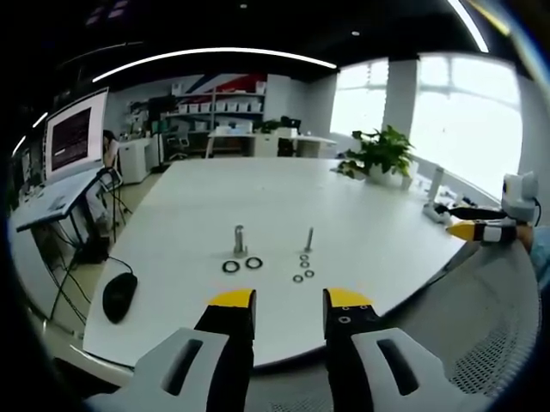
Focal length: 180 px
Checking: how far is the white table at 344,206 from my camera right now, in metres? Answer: Depth: 0.647 metres.
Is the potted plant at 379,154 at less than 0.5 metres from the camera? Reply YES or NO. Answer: NO.
